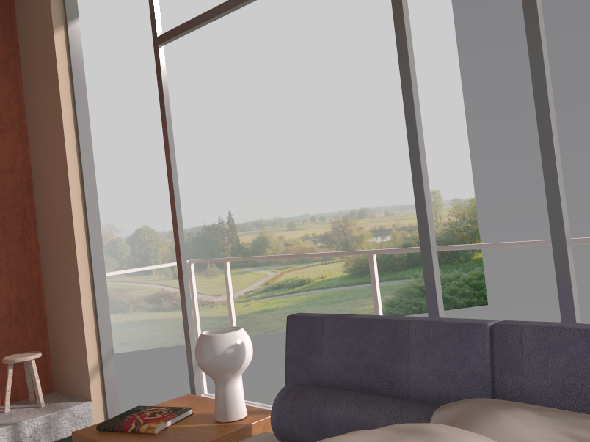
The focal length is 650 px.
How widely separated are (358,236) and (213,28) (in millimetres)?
8346

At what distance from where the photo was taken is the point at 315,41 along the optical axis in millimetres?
21467

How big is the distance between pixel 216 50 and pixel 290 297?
8.43 meters

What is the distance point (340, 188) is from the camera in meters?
21.5

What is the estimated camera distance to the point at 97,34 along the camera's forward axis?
21.0 metres

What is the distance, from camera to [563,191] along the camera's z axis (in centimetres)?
210

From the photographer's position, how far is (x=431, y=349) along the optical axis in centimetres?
194

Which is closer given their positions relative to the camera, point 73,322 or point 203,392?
point 73,322

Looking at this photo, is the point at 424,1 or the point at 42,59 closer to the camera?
the point at 42,59

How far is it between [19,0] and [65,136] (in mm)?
1179

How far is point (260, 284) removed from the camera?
2131cm

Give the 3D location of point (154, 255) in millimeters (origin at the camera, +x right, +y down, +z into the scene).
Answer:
(-4512, 1102, 21072)

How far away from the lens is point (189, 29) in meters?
3.45

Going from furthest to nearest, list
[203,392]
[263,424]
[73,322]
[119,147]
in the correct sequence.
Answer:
[119,147] → [203,392] → [73,322] → [263,424]

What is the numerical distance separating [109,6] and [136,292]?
9.29 meters

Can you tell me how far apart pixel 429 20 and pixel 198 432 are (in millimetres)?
21317

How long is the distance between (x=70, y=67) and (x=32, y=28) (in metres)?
0.49

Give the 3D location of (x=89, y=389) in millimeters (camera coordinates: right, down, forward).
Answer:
(-1346, 1103, 4332)

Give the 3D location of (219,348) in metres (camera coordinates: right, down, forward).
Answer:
(-0.28, 0.48, 2.46)

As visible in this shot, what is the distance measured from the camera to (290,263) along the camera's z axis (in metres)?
21.4

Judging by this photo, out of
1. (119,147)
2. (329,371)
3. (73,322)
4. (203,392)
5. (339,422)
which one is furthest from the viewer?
(119,147)

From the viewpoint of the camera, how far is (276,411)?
216 centimetres

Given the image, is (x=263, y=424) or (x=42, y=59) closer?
(x=263, y=424)
